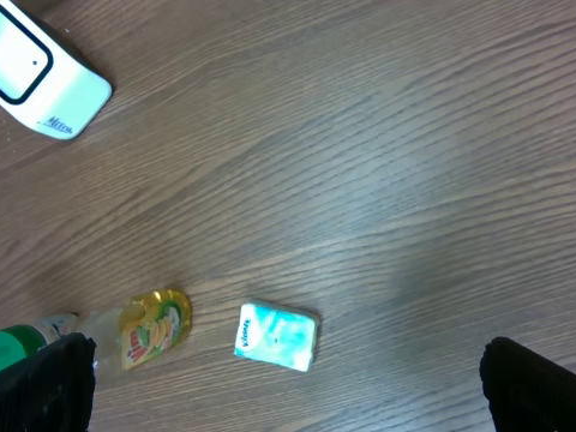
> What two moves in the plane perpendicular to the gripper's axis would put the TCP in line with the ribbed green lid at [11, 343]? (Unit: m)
Go 0.274 m left and 0.194 m down.
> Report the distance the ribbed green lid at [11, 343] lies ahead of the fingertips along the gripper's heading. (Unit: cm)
Around 20.9 cm to go.
